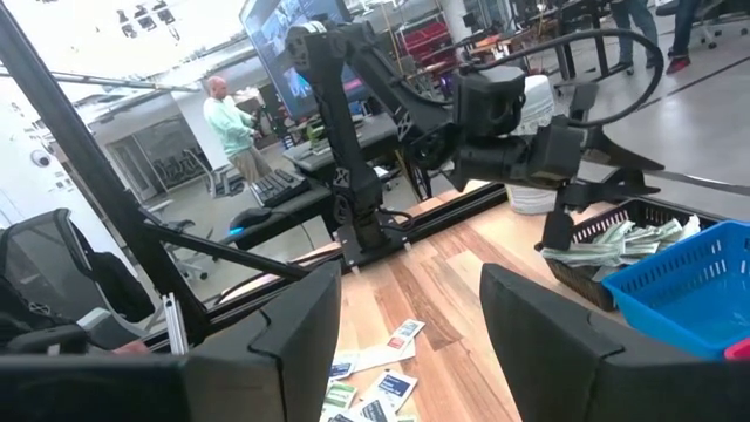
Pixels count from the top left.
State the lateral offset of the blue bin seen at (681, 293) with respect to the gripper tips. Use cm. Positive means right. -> 30.3
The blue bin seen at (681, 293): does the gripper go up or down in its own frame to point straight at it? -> down
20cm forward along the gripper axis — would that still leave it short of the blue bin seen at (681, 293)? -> Yes.
